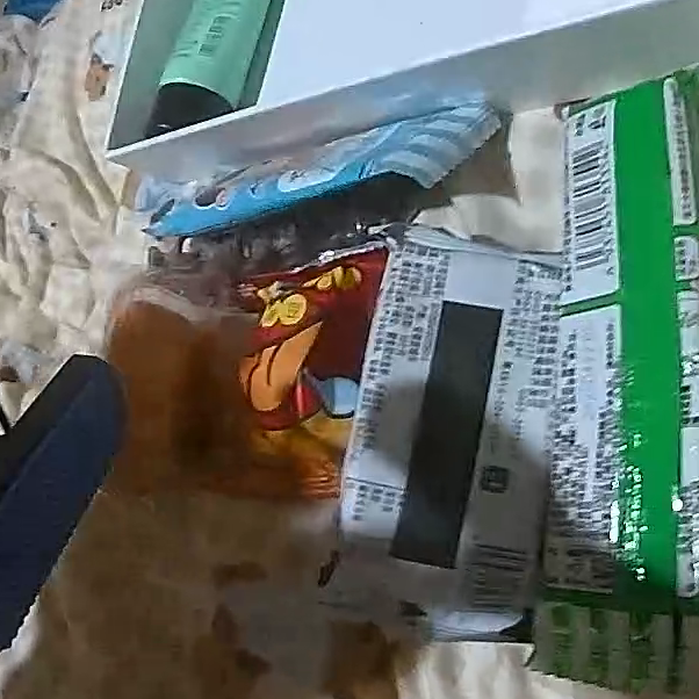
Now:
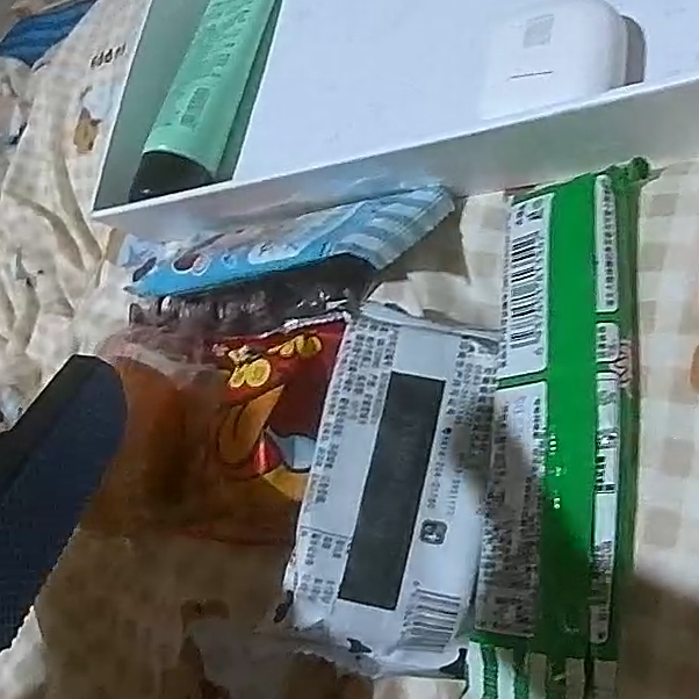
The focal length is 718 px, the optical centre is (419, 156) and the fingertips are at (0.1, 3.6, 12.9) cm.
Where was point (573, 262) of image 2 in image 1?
[643, 172]
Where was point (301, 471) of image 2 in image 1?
[344, 417]
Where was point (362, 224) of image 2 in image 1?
[404, 143]
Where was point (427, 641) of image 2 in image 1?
[489, 601]
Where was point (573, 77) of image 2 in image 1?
out of view
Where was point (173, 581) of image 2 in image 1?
[204, 542]
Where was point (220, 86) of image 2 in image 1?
[239, 14]
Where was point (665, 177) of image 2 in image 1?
out of view
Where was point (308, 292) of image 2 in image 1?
[342, 223]
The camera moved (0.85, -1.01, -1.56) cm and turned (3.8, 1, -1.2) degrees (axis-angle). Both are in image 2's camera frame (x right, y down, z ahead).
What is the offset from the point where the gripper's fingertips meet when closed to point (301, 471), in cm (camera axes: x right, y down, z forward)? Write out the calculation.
Same point in image 1: (344, 417)
Lens distortion: too large to triangulate
Depth by eye ≈ 16.8 cm
Right of the camera ≈ -3.0 cm
Down from the camera ≈ 8.0 cm
From the fingertips = (right, down, depth) − fingertips = (-3.0, 8.0, 16.8) − (0.1, 3.6, 12.9) = (-3.1, 4.4, 3.9) cm
Between the fingers? no
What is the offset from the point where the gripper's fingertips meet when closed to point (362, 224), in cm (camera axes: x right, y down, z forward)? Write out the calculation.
Same point in image 1: (404, 143)
Lens distortion: small
Corrected for the turn = (404, 143) rotated by (-3.8, -1, 1.2) degrees = (391, 190)
Disparity in y = 190 − 224 = -34 px
Pixels from centre = 190 − 156 = 34 px
Depth = (focal length × move down − pixels from centre × move ahead) ÷ disparity = (718 × (-1.01) − 34 × (-1.56)) ÷ (-34) = (-725.18 − (-53.04)) ÷ (-34) = -672.14 ÷ (-34) = 19.8 cm
Right of the camera = (x − centre x) × depth ÷ focal length = (362 − 419) × 19.8 ÷ 718 = -1.6 cm
Down from the camera = (y − centre y) × depth ÷ focal length = (224 − 156) × 19.8 ÷ 718 = 1.9 cm
From the fingertips = (right, down, depth) − fingertips = (-1.6, 1.9, 19.8) − (0.1, 3.6, 12.9) = (-1.7, -1.7, 6.9) cm
Between the fingers? no
